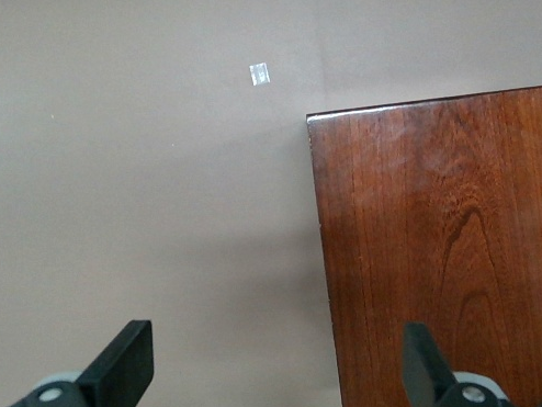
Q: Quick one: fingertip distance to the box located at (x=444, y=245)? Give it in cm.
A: 31.1 centimetres
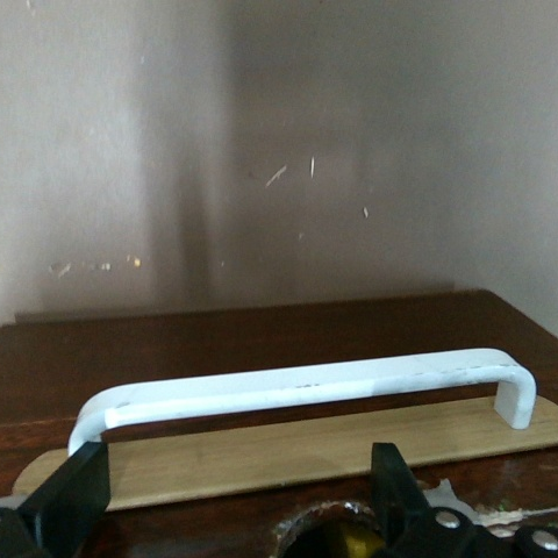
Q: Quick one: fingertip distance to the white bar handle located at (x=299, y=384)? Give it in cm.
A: 3.5 centimetres
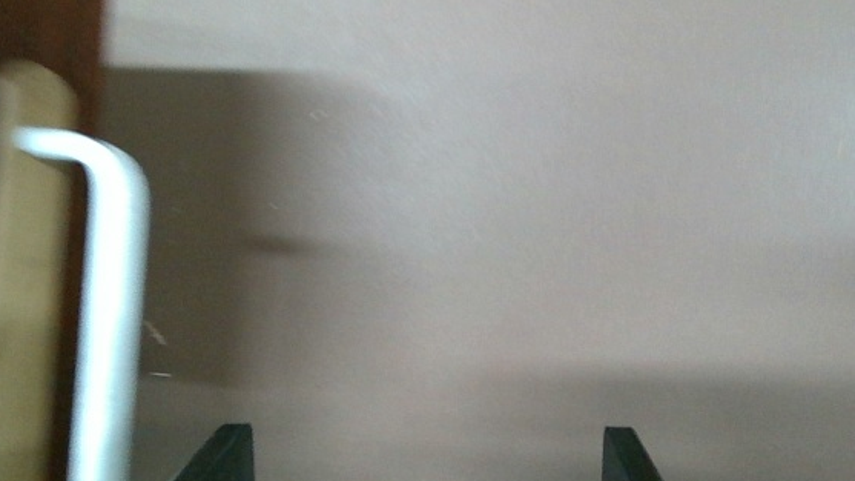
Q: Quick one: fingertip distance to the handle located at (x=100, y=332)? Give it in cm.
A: 10.6 centimetres
